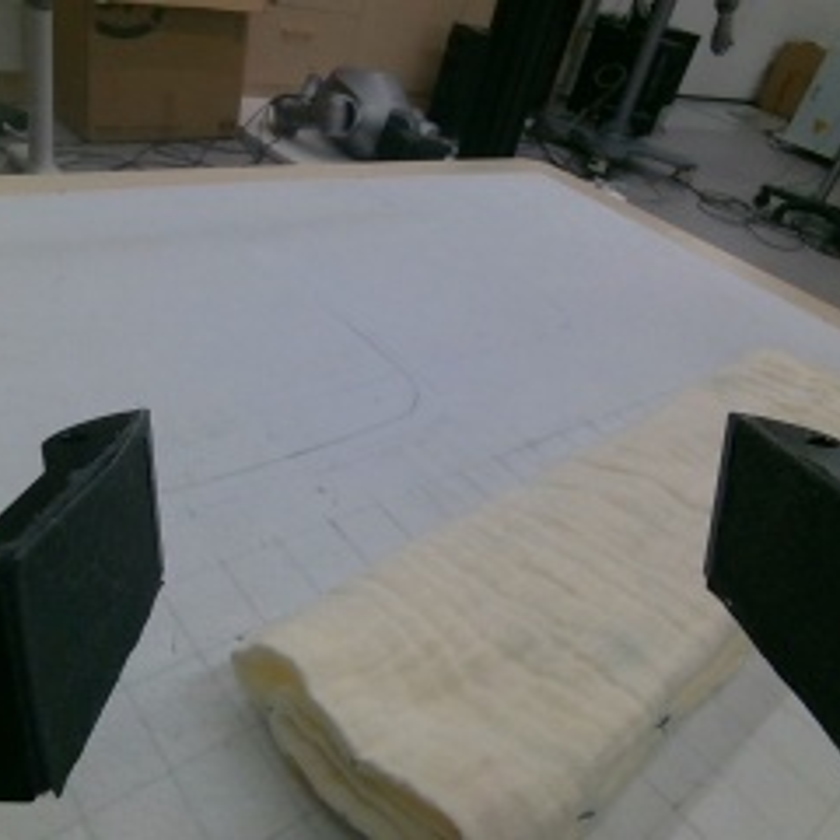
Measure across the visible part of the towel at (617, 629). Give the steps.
Real size: about 8.0 cm
Opposite edges: (532, 484), (670, 720)
Apparent size = sqrt((670 - 532)^2 + (720 - 484)^2) = 273 px
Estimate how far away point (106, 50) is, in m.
2.128
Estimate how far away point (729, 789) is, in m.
0.194
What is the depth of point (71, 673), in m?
0.077
